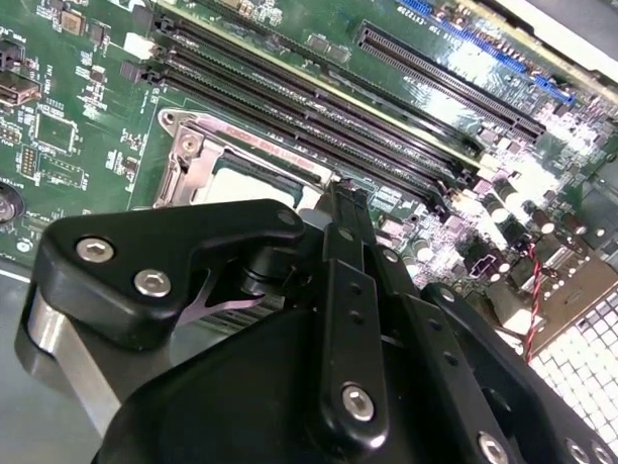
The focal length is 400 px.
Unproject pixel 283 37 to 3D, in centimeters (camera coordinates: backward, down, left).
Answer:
(-15.6, -7.6, 1.0)

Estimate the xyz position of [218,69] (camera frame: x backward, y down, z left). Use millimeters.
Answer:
(-160, -65, 36)

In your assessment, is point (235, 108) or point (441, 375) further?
point (235, 108)

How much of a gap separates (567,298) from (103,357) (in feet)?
0.692

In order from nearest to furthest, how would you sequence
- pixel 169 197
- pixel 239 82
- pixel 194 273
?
pixel 194 273
pixel 239 82
pixel 169 197

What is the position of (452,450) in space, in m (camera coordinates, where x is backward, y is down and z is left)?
(-0.064, 0.036, -0.024)

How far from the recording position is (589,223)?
0.640 feet

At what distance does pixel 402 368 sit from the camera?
8.6cm

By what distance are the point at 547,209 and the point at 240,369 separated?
0.624 ft

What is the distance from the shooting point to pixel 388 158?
0.183 meters

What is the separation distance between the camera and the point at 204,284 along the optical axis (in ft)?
0.319

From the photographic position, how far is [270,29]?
0.508ft

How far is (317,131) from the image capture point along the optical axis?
6.97 inches

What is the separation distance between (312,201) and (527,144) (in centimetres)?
10.2

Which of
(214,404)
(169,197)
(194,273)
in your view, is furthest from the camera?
(169,197)

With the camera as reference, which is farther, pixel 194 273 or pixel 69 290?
pixel 194 273

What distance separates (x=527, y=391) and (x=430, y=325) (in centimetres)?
2.7

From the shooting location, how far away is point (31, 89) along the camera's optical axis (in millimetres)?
167

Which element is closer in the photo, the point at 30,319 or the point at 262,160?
the point at 30,319

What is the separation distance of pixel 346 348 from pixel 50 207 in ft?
0.633

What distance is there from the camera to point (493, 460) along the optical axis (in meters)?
0.062

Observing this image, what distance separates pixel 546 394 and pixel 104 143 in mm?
192

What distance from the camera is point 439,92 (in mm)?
167
